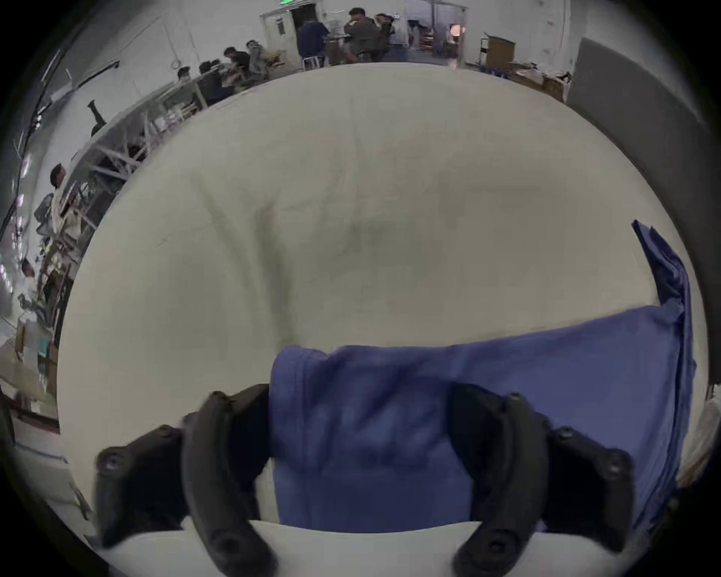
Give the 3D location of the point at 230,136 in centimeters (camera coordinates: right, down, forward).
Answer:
(-28.3, -33.4, 33.1)

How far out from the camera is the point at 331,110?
30.2 cm

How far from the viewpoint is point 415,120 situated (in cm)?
28.8

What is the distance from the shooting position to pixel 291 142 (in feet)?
1.025

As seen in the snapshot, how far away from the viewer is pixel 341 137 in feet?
0.982

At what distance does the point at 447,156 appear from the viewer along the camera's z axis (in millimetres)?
291

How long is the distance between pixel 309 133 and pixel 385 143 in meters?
0.135

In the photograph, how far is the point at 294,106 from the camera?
0.311 meters

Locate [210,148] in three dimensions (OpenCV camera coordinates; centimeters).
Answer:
(-33.8, -31.7, 33.5)

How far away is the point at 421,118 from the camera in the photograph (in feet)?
0.941

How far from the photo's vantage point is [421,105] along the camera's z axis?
283mm

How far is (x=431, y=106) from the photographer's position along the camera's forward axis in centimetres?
28.3

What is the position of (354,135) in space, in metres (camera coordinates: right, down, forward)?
(-0.010, -0.257, 0.297)
